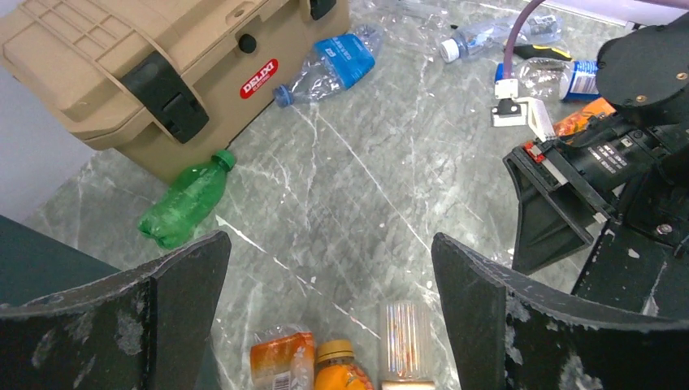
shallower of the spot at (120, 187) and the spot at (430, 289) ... the spot at (430, 289)
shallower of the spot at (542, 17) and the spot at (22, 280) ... the spot at (22, 280)
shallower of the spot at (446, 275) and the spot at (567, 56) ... the spot at (446, 275)
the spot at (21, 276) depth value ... 20 cm
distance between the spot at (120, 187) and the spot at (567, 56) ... 71 cm
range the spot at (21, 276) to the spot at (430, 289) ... 37 cm
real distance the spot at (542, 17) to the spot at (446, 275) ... 58 cm
